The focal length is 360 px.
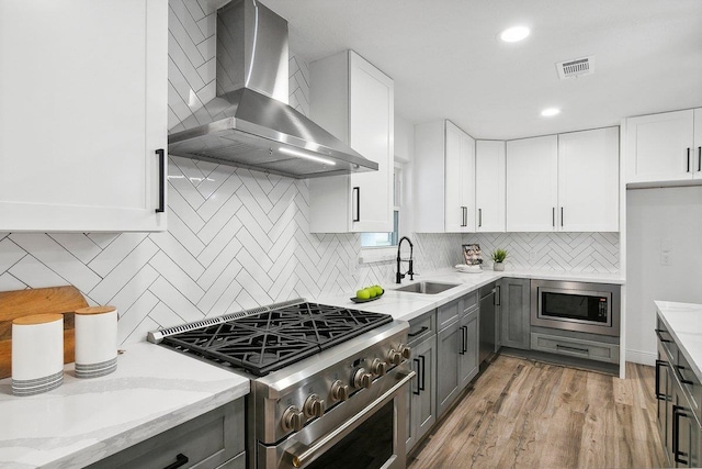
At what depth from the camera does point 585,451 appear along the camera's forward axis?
230cm

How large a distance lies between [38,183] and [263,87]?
110 cm

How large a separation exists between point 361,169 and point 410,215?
1.77 metres

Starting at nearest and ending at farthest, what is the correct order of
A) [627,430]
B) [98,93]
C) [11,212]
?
[11,212], [98,93], [627,430]

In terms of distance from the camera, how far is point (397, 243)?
3.57m

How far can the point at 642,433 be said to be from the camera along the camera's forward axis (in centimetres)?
252

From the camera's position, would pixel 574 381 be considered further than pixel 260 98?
Yes

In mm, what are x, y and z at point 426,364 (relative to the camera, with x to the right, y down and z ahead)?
(476, 820, 2311)

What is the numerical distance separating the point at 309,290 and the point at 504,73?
200 centimetres

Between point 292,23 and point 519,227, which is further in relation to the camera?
point 519,227

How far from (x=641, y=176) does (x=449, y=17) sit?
2.82 m

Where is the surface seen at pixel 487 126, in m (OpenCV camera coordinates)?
(1.44, -1.13, 3.84)

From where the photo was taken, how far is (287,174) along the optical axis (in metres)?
2.17

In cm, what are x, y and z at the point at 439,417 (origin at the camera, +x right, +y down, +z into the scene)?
(62, 129, 256)

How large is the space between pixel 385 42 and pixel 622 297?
10.6 ft

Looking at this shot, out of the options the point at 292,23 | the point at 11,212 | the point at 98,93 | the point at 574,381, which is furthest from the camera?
the point at 574,381

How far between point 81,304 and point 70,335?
11 cm

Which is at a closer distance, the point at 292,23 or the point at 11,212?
the point at 11,212

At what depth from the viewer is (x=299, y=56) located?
90.0 inches

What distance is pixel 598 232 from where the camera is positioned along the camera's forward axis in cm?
407

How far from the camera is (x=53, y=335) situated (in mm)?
1025

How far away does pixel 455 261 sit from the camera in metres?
4.74

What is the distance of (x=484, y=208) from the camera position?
4312 mm
